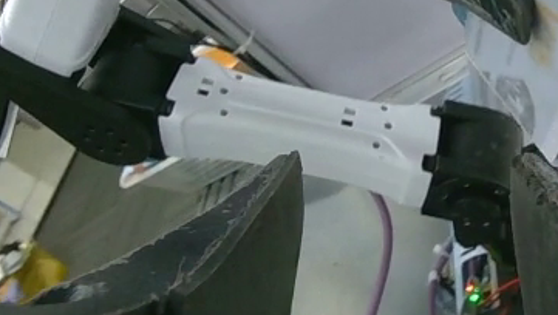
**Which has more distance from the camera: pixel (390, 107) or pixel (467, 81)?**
pixel (467, 81)

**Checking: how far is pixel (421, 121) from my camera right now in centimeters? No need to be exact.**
48 cm

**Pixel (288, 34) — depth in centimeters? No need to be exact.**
82 cm

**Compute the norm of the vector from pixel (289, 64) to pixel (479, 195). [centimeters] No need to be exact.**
44 cm

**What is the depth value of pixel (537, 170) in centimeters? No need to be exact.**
12 cm

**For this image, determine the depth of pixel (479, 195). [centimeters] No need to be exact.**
46 cm

